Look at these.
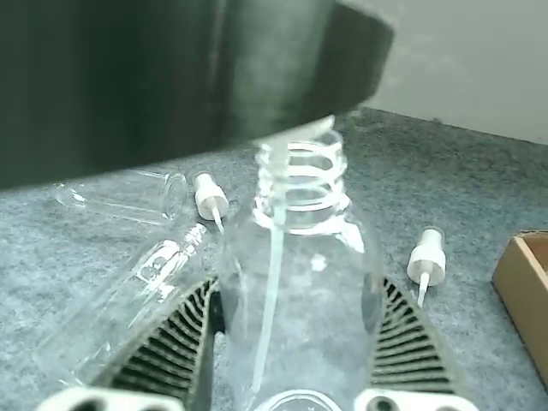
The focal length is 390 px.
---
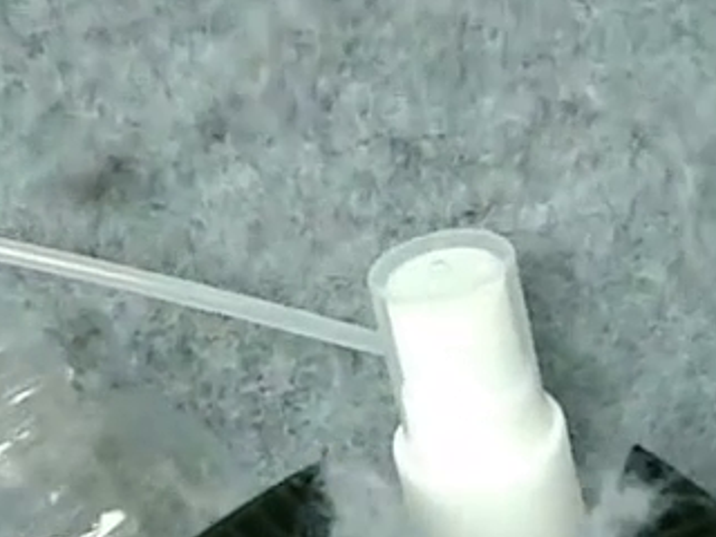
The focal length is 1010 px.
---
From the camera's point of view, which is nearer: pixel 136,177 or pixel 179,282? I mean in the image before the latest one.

pixel 179,282

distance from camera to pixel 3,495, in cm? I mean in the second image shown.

15 centimeters

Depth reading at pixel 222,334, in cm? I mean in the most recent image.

14 centimeters

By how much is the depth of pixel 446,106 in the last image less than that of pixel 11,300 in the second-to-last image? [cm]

10 centimeters

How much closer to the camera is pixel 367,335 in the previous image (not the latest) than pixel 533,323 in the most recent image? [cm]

4 centimeters

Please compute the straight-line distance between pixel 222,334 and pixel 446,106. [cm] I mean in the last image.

4 centimeters

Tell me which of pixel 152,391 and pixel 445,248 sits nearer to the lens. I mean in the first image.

pixel 152,391

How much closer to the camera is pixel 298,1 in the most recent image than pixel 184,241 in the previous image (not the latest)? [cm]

15 centimeters

